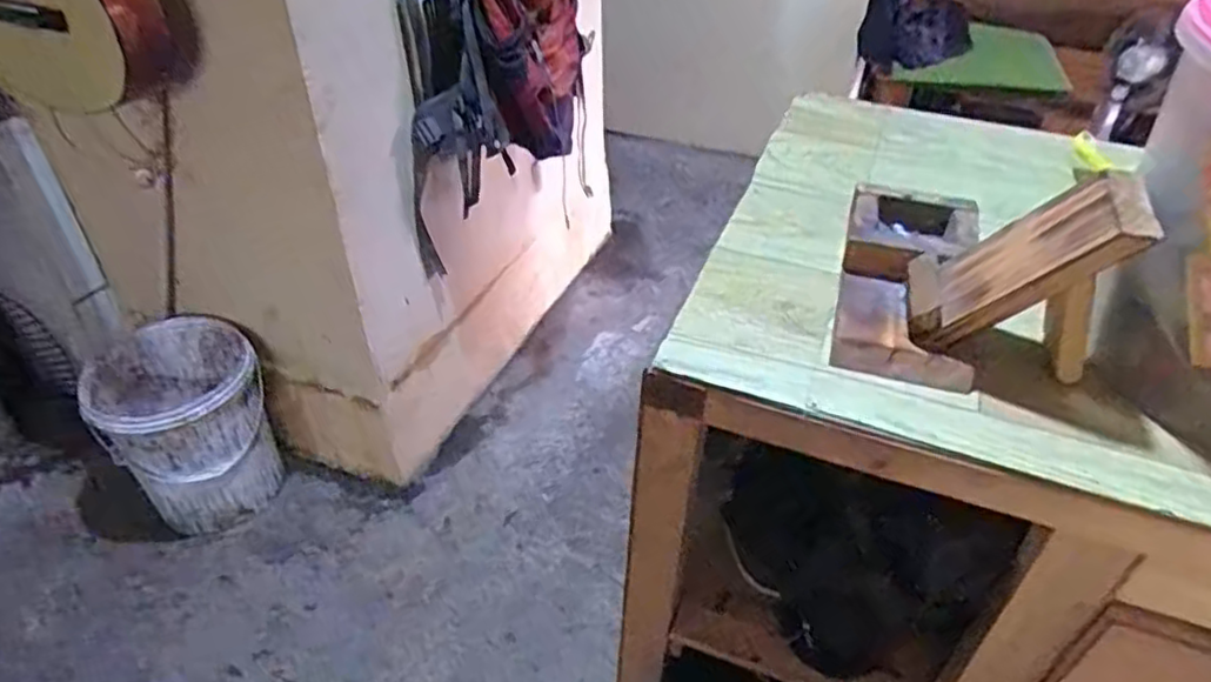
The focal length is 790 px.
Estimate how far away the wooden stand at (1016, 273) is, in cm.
57.9
